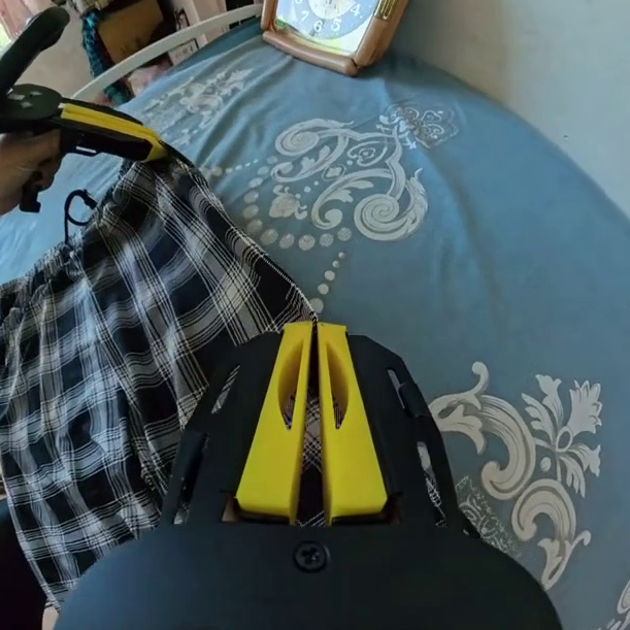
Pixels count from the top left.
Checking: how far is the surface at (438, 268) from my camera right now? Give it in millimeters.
It's about 306 mm away.

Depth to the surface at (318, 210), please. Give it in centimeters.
It's 35.2 cm away.

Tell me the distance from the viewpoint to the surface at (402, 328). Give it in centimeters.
Approximately 28.8 cm.

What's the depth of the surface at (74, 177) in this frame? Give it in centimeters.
I'd say 47.7 cm.

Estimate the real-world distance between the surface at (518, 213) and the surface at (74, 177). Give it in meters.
My estimate is 0.827 m.

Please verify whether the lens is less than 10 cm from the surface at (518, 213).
Nope

